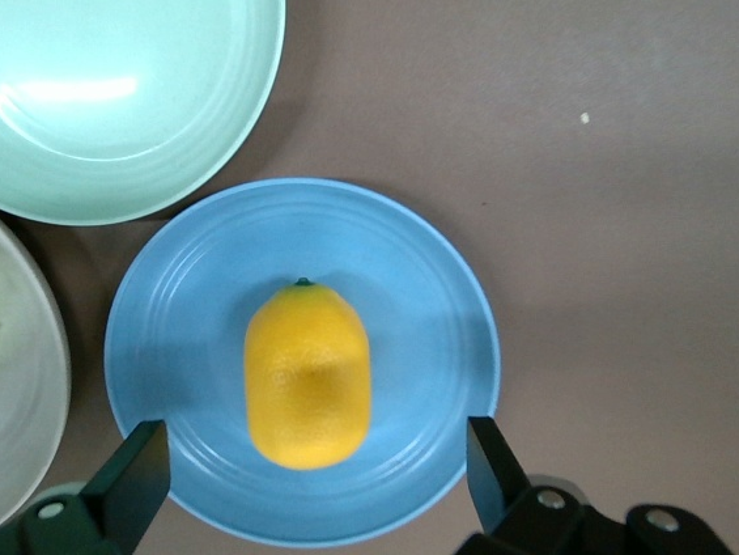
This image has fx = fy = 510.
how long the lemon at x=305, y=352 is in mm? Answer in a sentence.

The length of the lemon at x=305, y=352 is about 82mm.

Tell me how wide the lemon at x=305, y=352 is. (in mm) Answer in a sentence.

The lemon at x=305, y=352 is roughly 54mm across.

